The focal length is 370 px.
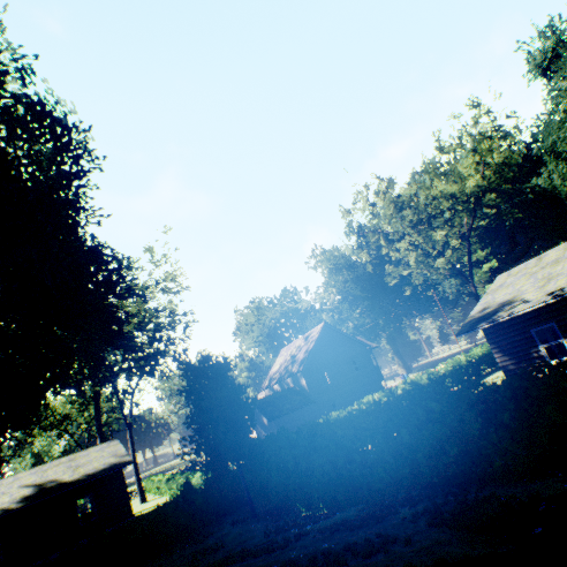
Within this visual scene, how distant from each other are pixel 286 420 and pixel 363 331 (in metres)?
42.4

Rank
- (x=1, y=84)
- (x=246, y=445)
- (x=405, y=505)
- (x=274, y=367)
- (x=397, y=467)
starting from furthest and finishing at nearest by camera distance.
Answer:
1. (x=274, y=367)
2. (x=246, y=445)
3. (x=1, y=84)
4. (x=397, y=467)
5. (x=405, y=505)

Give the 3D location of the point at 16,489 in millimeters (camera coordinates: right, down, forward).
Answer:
(-17691, 13740, 24628)

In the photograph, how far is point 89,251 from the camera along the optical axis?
22784 millimetres

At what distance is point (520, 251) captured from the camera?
6823cm

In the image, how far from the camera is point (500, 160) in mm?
31940

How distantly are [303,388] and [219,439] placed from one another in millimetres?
23206

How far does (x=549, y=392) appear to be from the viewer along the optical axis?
22.0 ft

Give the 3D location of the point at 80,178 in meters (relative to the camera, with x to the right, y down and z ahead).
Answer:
(-9.56, -4.92, 18.13)

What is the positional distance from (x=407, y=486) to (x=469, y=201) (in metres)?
32.9

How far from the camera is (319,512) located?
46.6ft

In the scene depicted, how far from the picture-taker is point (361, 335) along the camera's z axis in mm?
75093

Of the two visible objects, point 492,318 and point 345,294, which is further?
point 345,294

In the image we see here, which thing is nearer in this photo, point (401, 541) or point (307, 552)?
point (401, 541)

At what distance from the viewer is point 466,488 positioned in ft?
24.1

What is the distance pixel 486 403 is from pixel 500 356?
10.4m

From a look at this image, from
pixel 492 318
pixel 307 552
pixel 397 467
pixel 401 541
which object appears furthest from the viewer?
pixel 492 318

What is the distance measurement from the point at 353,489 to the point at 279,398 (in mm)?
27686

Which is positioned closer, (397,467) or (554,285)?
(397,467)

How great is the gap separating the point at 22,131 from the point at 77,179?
2594 mm

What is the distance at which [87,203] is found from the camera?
62.1 ft

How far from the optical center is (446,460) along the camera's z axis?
28.2 ft

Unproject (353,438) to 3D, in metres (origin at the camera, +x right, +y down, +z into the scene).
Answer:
(2.29, 5.07, 11.70)
